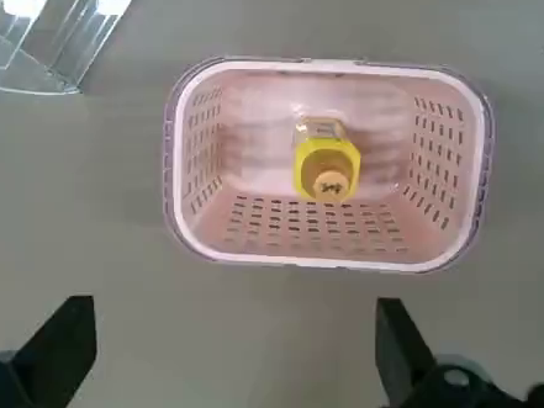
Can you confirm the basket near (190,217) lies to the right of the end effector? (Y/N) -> N
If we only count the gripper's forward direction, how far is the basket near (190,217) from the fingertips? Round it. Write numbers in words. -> thirty-one centimetres
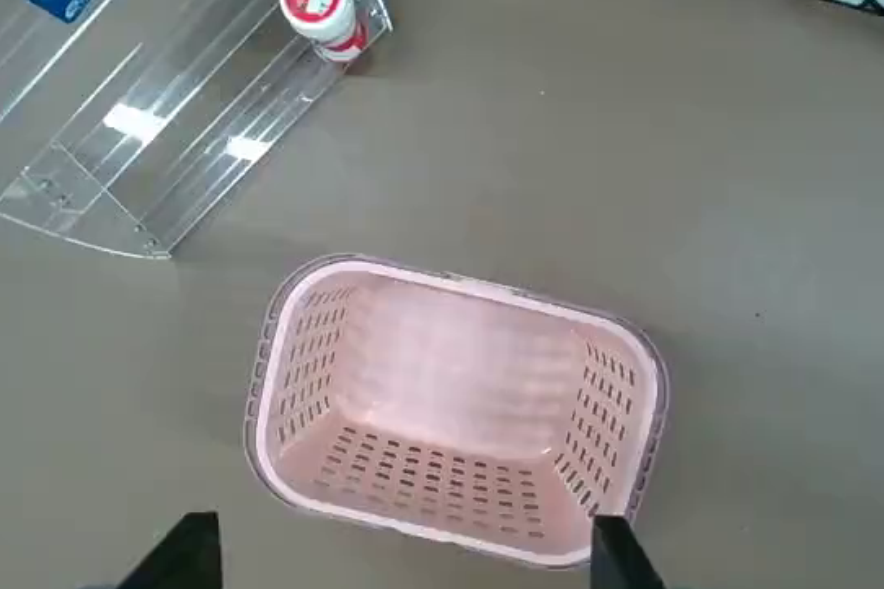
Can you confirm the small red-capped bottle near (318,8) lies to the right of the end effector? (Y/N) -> N
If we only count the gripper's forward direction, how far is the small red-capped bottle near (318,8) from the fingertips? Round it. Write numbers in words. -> thirty-six centimetres
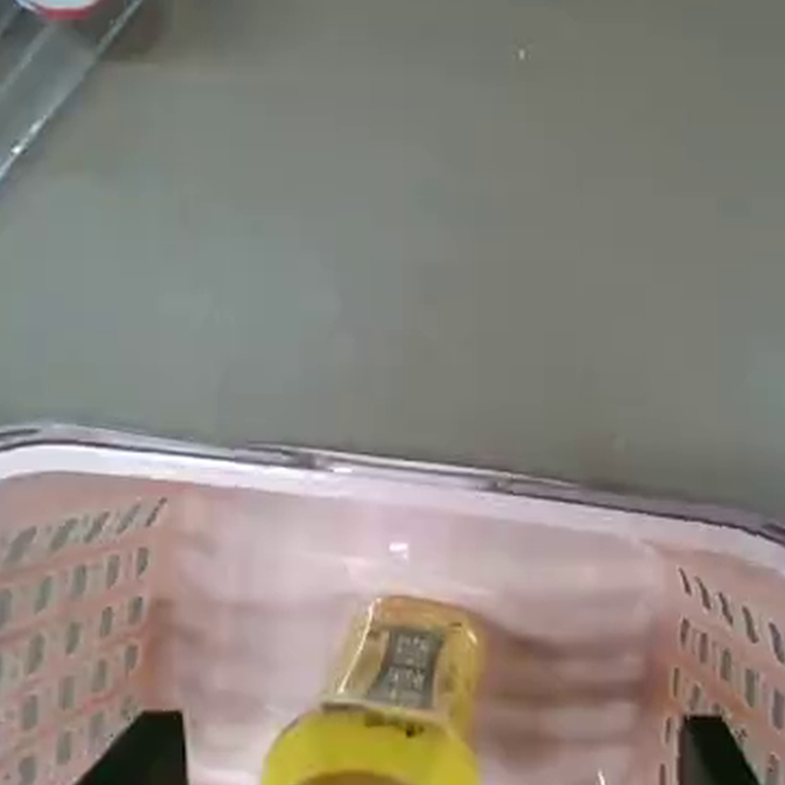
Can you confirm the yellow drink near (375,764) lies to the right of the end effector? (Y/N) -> N
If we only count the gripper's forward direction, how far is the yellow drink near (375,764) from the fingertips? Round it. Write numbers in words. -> six centimetres
